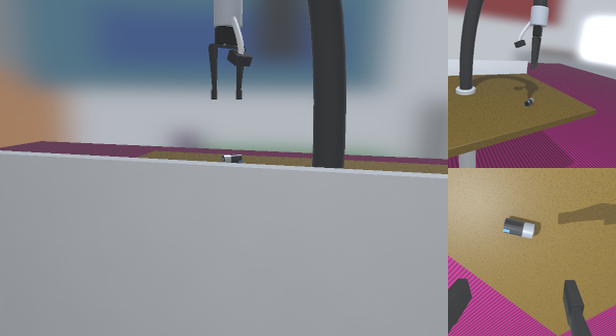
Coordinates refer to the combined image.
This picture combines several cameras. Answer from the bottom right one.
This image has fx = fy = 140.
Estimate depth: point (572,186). Around 22.3 centimeters.
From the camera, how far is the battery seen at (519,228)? Around 23.3 centimeters.
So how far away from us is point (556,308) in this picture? Around 34.4 centimeters.
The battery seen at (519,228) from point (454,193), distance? Around 12.2 centimeters.
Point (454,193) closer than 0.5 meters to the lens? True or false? True.
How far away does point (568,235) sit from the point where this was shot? Around 25.9 centimeters.
